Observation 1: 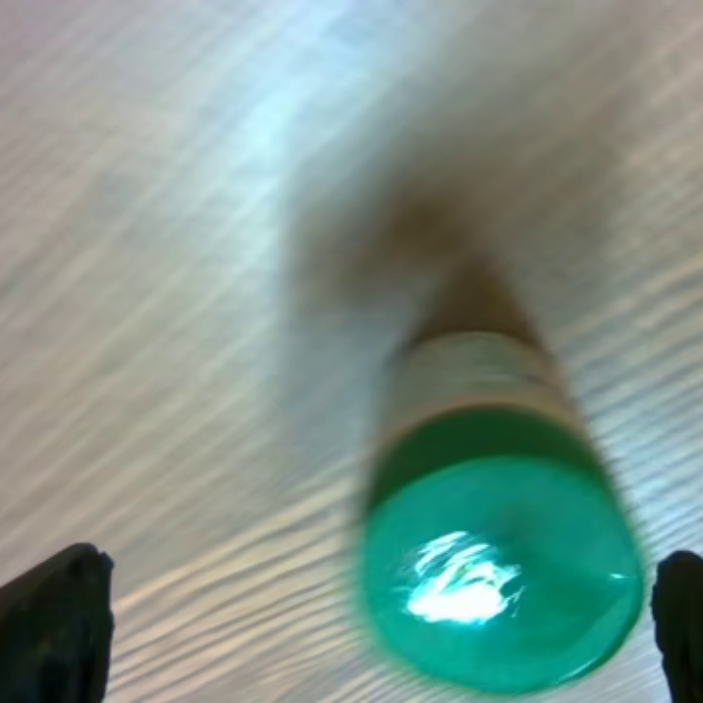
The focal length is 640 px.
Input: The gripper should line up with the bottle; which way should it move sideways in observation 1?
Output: Right
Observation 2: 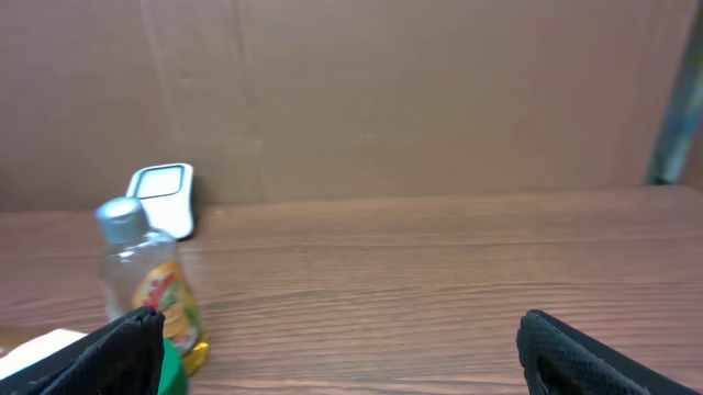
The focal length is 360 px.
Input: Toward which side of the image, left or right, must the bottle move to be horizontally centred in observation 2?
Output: Right
